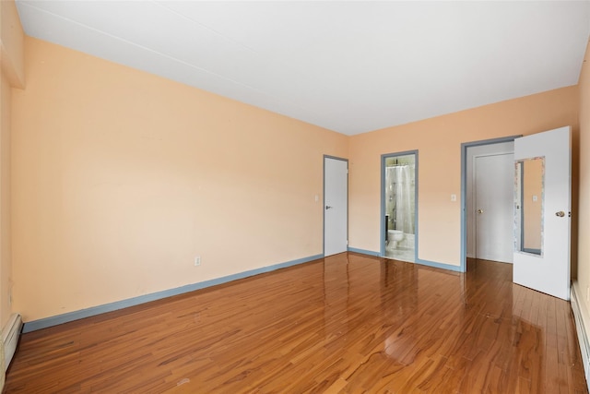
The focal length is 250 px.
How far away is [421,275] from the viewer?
3893 mm

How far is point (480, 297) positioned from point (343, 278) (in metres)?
1.69

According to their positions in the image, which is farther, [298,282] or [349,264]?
[349,264]

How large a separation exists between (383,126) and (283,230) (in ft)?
9.33

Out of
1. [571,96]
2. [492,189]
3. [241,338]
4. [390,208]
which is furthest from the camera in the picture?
[390,208]

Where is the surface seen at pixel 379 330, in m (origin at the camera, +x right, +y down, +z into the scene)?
(0.76, 1.21, 2.26)

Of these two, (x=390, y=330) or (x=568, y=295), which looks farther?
(x=568, y=295)

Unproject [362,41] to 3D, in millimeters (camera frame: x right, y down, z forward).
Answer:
(621, -1420, 2285)

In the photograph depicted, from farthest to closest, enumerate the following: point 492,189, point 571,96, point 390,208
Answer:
point 390,208
point 492,189
point 571,96

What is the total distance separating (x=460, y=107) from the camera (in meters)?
3.92

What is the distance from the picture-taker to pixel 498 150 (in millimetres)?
4625

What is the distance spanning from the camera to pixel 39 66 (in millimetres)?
2271

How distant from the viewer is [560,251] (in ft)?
9.75

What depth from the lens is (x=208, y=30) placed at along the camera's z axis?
85.8 inches

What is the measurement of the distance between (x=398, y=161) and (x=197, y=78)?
16.1ft

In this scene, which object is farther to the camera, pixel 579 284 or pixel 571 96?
pixel 571 96

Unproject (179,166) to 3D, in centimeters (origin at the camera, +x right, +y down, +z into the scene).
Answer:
(-144, -38, 311)

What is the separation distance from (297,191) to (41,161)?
330 cm

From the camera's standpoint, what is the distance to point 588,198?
2.20 m

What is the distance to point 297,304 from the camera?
282 cm

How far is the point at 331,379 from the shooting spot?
1.65 meters

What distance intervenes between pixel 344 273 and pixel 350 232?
1.72 metres

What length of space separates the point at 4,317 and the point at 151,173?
1646 mm
